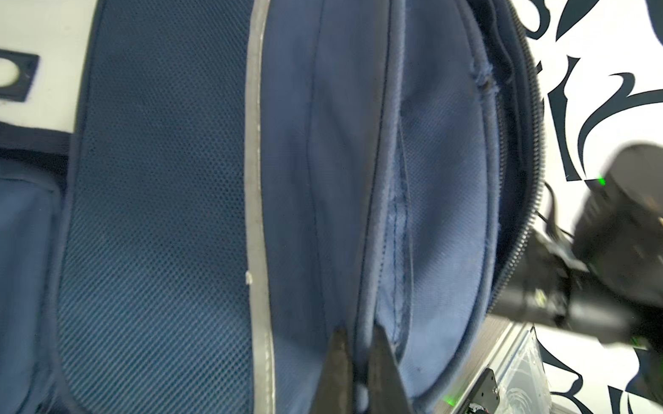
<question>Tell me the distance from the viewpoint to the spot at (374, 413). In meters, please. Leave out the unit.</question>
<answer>0.065</answer>
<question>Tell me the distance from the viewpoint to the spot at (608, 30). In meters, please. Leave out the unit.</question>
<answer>0.404</answer>
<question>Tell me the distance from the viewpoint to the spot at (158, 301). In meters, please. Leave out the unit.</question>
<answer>0.126</answer>
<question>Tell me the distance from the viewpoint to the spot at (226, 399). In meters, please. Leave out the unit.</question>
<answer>0.123</answer>
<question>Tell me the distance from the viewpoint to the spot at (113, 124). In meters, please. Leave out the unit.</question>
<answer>0.137</answer>
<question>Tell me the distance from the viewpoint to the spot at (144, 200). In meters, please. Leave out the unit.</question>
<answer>0.130</answer>
